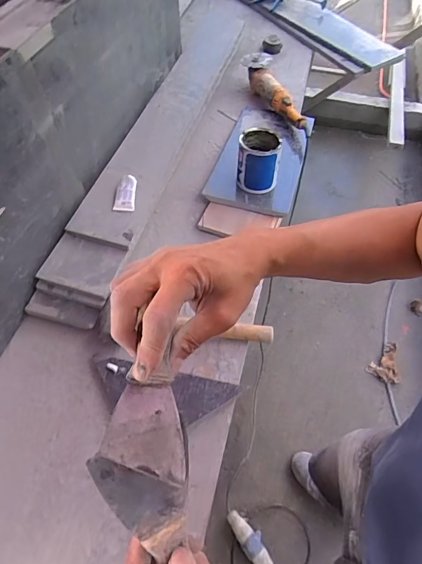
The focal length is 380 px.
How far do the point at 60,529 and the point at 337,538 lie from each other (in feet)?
3.247

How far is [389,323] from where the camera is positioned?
169.7 centimetres

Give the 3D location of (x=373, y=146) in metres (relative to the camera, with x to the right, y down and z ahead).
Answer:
(1.091, -0.908, 2.495)

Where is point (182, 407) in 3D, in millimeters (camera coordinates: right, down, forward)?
(-50, 218, 692)

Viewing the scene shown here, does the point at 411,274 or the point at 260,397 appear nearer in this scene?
the point at 411,274

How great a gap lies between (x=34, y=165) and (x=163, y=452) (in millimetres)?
621

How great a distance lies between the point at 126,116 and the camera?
41.58 inches

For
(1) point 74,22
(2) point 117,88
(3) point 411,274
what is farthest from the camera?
(2) point 117,88

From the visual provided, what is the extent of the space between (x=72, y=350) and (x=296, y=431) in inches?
37.73

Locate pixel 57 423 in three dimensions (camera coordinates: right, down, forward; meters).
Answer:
(-0.269, 0.246, 0.702)

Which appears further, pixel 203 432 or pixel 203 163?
pixel 203 163

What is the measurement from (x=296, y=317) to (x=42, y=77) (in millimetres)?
1264

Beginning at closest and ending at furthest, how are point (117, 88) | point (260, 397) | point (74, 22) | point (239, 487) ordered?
point (74, 22), point (117, 88), point (239, 487), point (260, 397)

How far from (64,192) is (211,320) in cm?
64.0

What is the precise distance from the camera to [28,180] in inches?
27.65

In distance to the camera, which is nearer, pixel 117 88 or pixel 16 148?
pixel 16 148

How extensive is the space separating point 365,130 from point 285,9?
1.111m

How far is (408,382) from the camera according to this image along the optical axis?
1.521m

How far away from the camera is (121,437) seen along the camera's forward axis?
283mm

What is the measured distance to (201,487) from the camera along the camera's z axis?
2.115ft

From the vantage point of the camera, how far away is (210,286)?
31.8cm

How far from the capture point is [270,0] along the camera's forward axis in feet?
5.566

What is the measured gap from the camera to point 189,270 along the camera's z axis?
0.307 m
